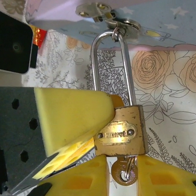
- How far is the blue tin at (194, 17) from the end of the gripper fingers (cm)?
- around 8.2 cm
